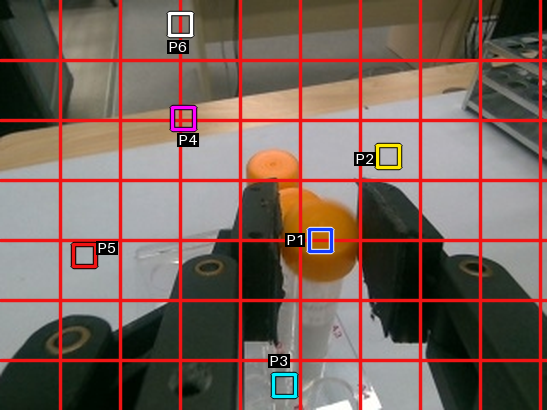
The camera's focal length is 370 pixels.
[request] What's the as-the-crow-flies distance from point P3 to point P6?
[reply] About 2841 mm.
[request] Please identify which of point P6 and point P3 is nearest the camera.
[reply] Point P3.
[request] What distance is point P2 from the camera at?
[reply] About 342 mm.
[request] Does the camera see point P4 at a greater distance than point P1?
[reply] Yes.
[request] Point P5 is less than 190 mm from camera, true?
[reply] No.
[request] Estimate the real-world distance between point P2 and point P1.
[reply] About 270 mm.
